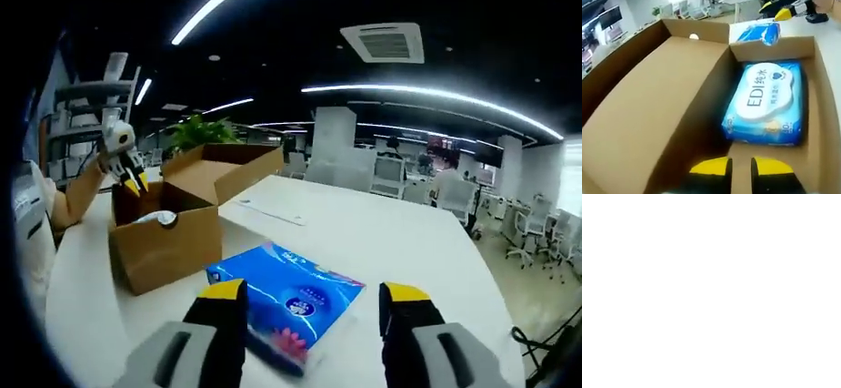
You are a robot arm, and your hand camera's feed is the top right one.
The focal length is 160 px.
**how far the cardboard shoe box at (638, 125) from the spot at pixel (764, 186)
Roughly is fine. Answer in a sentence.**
Measured in 3D, the distance from the cardboard shoe box at (638, 125) to the spot at pixel (764, 186) is 15 cm.

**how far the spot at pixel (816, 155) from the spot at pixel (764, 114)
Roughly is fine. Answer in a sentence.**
Measured in 3D, the distance from the spot at pixel (816, 155) to the spot at pixel (764, 114) is 9 cm.

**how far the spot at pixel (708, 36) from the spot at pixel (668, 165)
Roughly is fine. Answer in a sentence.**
Measured in 3D, the distance from the spot at pixel (708, 36) to the spot at pixel (668, 165) is 23 cm.

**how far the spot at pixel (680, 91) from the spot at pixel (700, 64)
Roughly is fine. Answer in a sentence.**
Measured in 3D, the distance from the spot at pixel (680, 91) to the spot at pixel (700, 64) is 6 cm.

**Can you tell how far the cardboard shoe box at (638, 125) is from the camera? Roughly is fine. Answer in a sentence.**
The depth of the cardboard shoe box at (638, 125) is 17 cm.

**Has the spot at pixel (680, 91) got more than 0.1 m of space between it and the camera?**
yes

